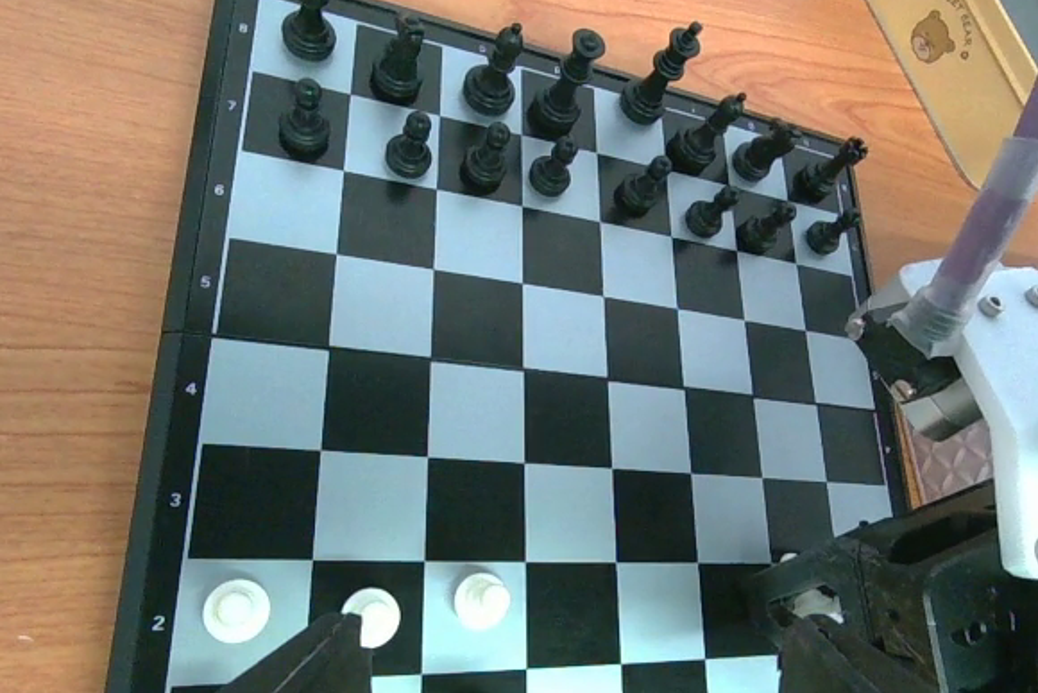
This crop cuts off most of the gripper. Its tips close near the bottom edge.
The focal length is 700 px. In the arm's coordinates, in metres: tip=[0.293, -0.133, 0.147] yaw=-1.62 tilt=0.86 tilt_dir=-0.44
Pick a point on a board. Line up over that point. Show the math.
Board: at (539, 423)
Spot straight below the gripper: (409, 658)
Error right in the picture: about 0.037 m
Error up in the picture: about 0.074 m
Picture right, in the arm's axes = (cos(yaw), sin(yaw)) = (cos(-1.62), sin(-1.62)) = (-0.049, -0.999)
Picture up, in the arm's axes = (-sin(yaw), cos(yaw)) = (0.999, -0.049)
Move = error right * picture right + error up * picture up = 0.037 * (-0.049, -0.999) + 0.074 * (0.999, -0.049) = (0.072, -0.041) m
Goal = tip + move = (0.293, -0.133) + (0.072, -0.041) = (0.365, -0.174) m
Distance to move = sqrt(0.072^2 + (-0.041)^2) = 0.083 m
Lined up before moving (within 0.02 m)? 0.083 >= 0.02, so no
